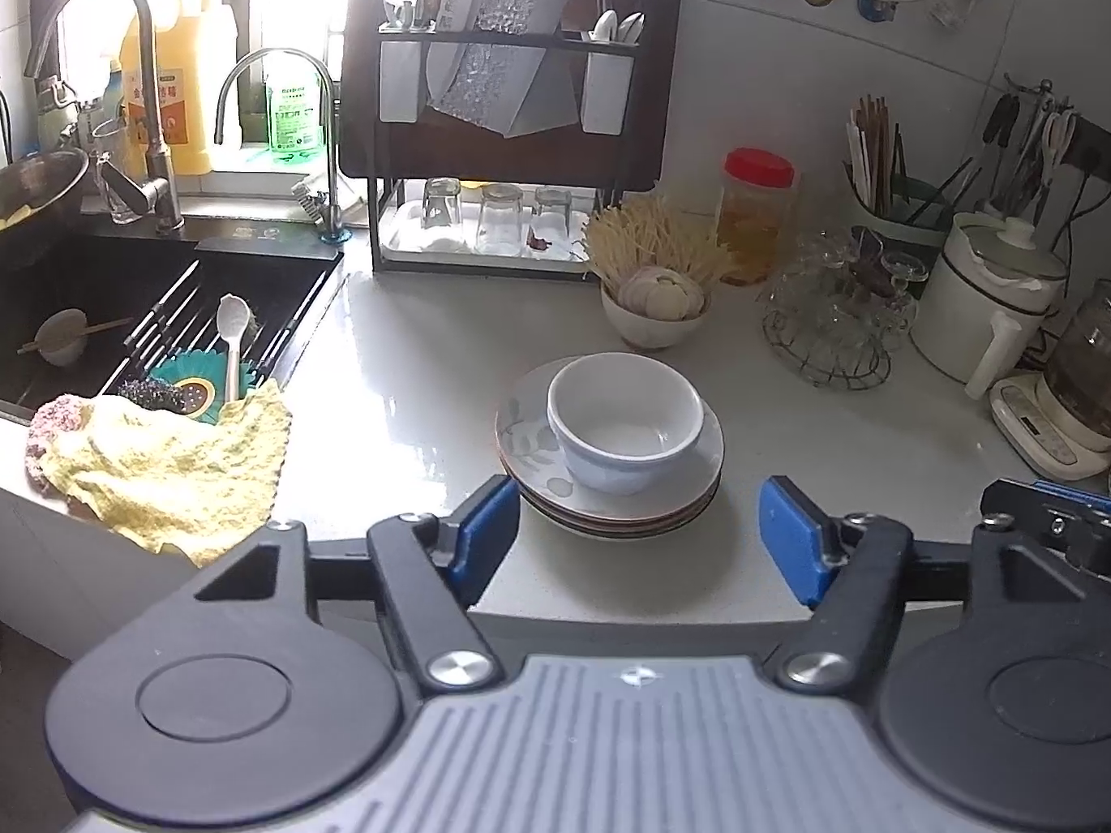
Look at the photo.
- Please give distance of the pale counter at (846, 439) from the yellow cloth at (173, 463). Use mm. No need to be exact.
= 653
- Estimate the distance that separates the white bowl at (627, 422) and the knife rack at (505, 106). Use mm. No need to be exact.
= 364
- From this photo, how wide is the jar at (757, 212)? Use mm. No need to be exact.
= 105
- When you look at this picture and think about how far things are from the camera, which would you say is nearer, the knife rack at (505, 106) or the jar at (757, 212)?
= knife rack
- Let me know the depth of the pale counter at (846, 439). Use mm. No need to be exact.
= 611
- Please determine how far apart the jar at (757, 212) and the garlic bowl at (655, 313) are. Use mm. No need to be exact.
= 261
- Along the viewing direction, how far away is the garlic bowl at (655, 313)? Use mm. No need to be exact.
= 608
